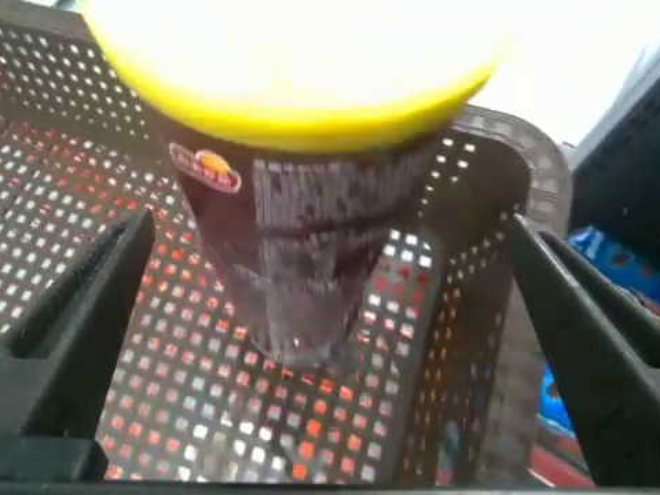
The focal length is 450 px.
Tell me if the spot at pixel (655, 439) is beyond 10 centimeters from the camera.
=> no
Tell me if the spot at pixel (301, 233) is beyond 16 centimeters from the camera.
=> no
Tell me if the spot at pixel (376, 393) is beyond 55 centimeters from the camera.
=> no
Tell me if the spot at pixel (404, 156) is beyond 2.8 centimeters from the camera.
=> yes
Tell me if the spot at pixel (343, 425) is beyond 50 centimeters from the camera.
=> no
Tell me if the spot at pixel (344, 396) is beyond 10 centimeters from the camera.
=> yes
